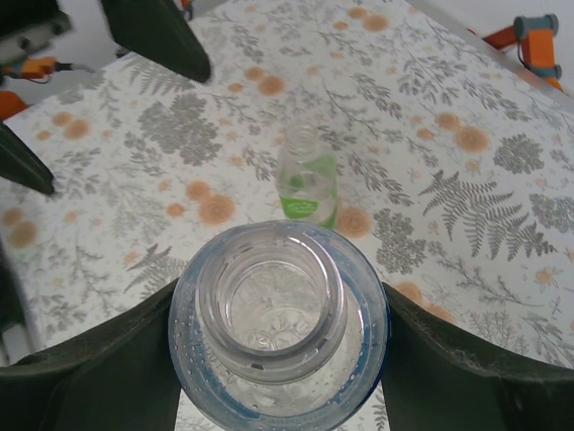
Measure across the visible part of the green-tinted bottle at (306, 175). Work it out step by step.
Physical size ≈ 6.0 cm
Edges: (276, 175), (337, 175)
Size in the image = 337 − 276 = 61 px
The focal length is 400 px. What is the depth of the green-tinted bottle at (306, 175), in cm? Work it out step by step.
Depth = focal length × physical size ÷ size in the image = 400 × 6.0 ÷ 61 = 39.3 cm
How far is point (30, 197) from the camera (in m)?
0.559
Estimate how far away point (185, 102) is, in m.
0.604
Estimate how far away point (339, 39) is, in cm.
62.5
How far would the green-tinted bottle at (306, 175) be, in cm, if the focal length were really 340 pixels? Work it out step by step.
Depth = focal length × physical size ÷ size in the image = 340 × 6.0 ÷ 61 = 33.4 cm
